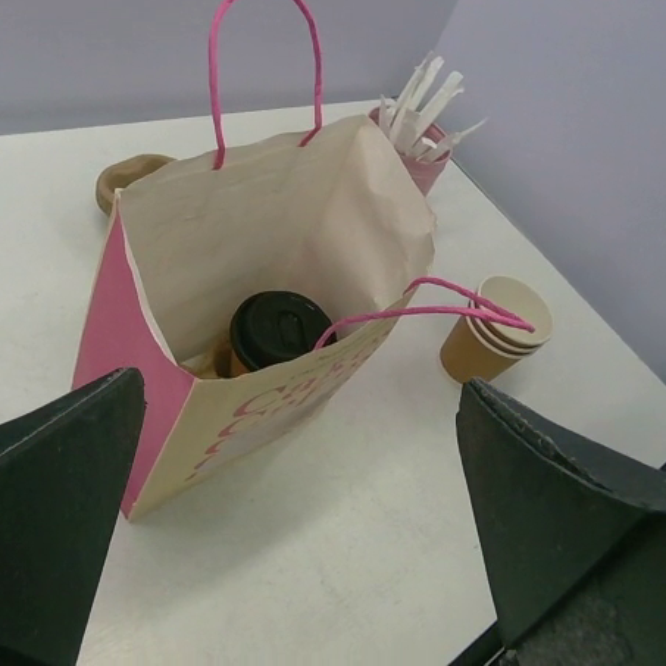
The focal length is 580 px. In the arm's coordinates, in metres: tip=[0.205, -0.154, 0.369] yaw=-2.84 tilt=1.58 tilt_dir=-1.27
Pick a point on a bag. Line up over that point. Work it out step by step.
Bag: pixel (315, 213)
Spot straight below the gripper: (149, 646)
Gap right in the picture ≈ 0.056 m
Gap up in the picture ≈ 0.279 m
Picture right, in the arm's axes = (cos(yaw), sin(yaw)) = (cos(-2.84), sin(-2.84)) = (-0.955, -0.297)
Picture up, in the arm's axes = (-sin(yaw), cos(yaw)) = (0.297, -0.955)
Move = gap right · picture right + gap up · picture up = 0.056 · (-0.955, -0.297) + 0.279 · (0.297, -0.955) = (0.029, -0.283) m
New position = tip + move = (0.205, -0.154) + (0.029, -0.283) = (0.234, -0.437) m
Length of the move = √(0.029² + (-0.283)²) = 0.284 m
Already lined up (within 0.02 m)? 0.284 ≥ 0.02, so no
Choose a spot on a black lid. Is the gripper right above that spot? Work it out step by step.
Black lid: pixel (277, 327)
Spot straight below the gripper: (149, 646)
Gap right in the picture ≈ 0.048 m
Gap up in the picture ≈ 0.211 m
Picture right, in the arm's axes = (cos(yaw), sin(yaw)) = (cos(-2.84), sin(-2.84)) = (-0.955, -0.297)
Picture up, in the arm's axes = (-sin(yaw), cos(yaw)) = (0.297, -0.955)
Move = gap right · picture right + gap up · picture up = 0.048 · (-0.955, -0.297) + 0.211 · (0.297, -0.955) = (0.017, -0.216) m
New position = tip + move = (0.205, -0.154) + (0.017, -0.216) = (0.222, -0.370) m
Length of the move = √(0.017² + (-0.216)²) = 0.217 m
Lined up (within 0.02 m)? 0.217 ≥ 0.02, so no
